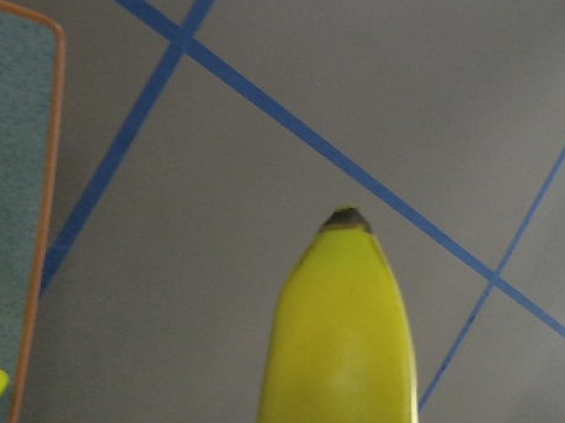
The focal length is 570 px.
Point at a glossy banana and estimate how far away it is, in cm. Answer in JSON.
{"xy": [337, 419], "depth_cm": 12.6}
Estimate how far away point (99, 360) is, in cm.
36.0
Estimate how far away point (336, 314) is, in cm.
13.6
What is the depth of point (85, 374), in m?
0.359
